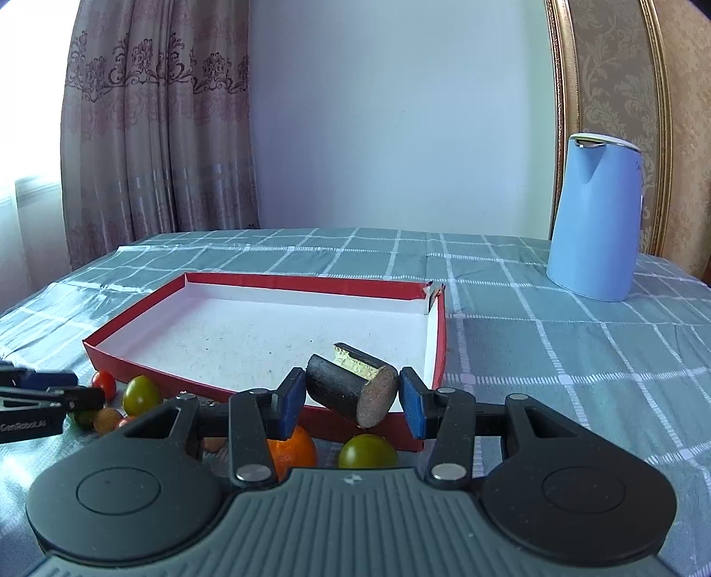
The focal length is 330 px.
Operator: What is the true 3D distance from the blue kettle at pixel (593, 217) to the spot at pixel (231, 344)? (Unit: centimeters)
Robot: I'd say 47.7 centimeters.
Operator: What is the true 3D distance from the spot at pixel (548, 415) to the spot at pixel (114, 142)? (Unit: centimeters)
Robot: I'd say 121.1 centimeters.
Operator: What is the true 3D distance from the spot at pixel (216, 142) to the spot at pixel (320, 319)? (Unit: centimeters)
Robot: I'd say 121.4 centimeters.
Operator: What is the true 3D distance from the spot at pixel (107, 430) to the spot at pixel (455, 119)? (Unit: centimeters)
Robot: I'd say 117.5 centimeters.
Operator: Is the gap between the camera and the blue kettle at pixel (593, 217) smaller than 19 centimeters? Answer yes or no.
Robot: no
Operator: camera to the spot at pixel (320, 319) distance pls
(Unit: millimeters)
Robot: The camera is 348 millimeters from the spot at pixel (320, 319).
